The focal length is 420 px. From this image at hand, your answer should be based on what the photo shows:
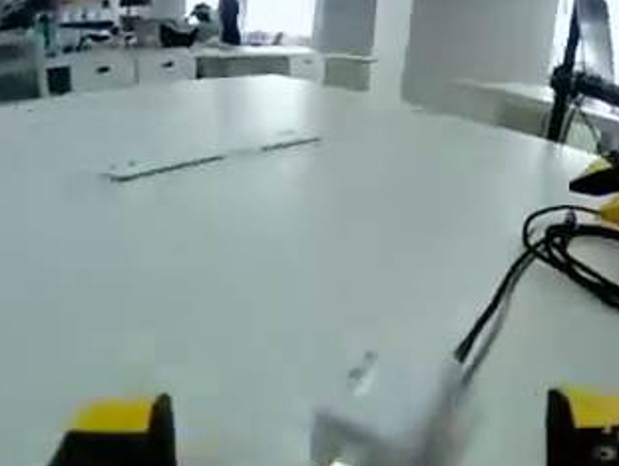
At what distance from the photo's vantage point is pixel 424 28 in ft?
15.296

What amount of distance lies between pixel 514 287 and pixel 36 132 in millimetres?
627

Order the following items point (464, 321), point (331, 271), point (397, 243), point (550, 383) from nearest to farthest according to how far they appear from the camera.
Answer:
point (550, 383) → point (464, 321) → point (331, 271) → point (397, 243)

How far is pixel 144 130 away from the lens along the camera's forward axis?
1.752 ft

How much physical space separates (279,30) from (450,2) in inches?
92.26

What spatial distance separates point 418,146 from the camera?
55.9 cm

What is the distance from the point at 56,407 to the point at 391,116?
0.715m

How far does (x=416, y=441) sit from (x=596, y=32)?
1.024m

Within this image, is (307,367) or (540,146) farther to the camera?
(540,146)

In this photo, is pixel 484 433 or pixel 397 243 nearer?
pixel 484 433

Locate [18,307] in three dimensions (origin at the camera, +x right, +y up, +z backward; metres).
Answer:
(-0.165, -0.044, -0.192)

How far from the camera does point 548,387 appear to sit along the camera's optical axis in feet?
0.549

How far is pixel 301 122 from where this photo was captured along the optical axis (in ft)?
2.081

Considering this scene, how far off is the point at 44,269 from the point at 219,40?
3.896 meters

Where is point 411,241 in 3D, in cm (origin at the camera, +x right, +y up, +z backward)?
(7.4, -0.7, -30.0)

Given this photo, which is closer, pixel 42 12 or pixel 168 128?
pixel 168 128

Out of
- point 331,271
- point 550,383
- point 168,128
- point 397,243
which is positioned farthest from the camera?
point 168,128

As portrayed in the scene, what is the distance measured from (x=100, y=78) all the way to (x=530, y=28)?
4277 millimetres

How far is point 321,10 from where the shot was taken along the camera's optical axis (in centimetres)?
436.2

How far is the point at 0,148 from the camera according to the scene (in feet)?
1.441

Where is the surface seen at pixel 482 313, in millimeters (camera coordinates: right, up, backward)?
(97, -47, -220)

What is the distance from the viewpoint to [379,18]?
3924 mm

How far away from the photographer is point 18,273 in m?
0.218
